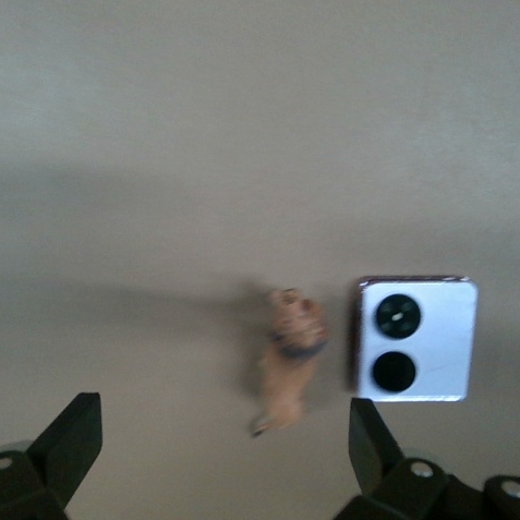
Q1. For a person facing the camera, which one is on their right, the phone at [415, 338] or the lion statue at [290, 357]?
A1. The lion statue

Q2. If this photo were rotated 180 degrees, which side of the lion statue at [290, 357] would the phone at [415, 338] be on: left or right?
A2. Left

